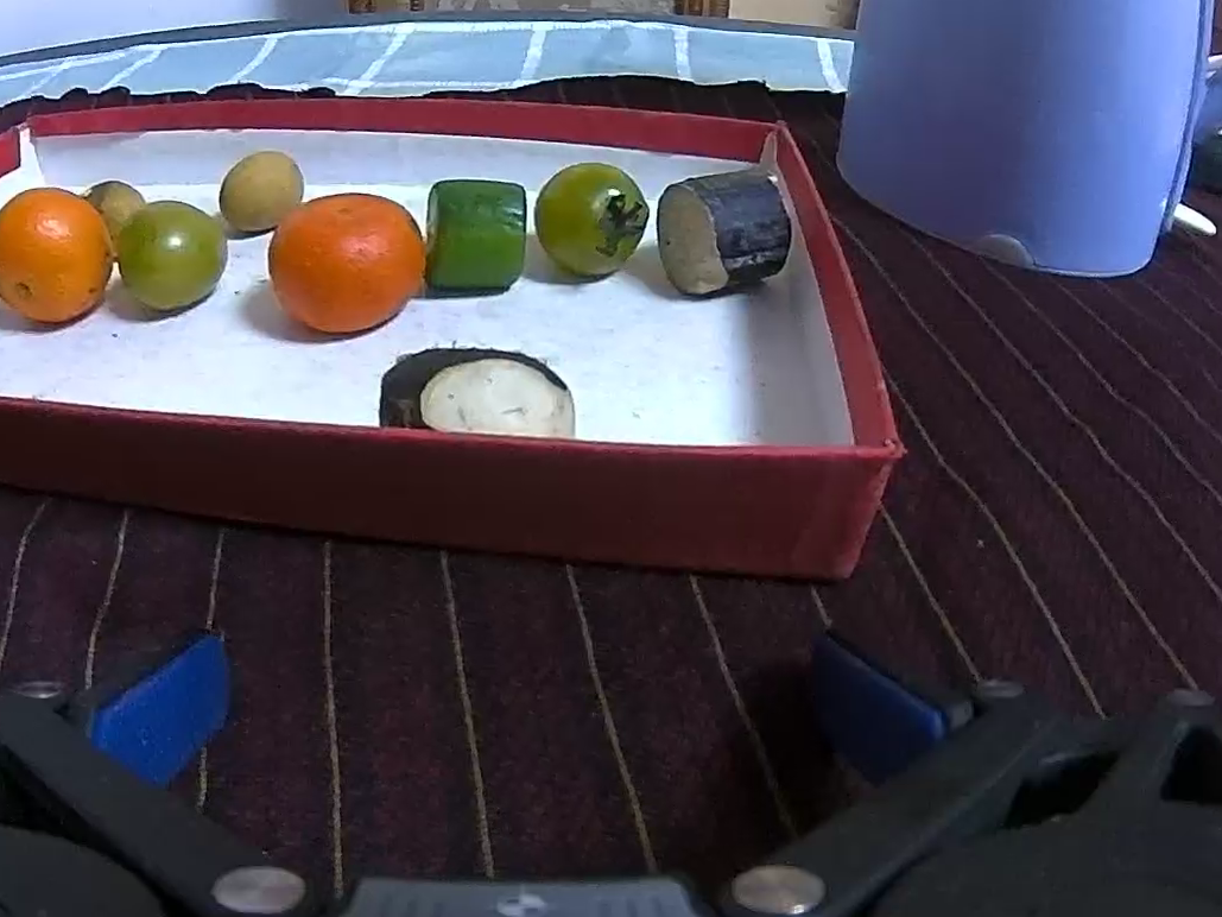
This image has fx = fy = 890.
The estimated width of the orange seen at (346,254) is 0.04 metres.
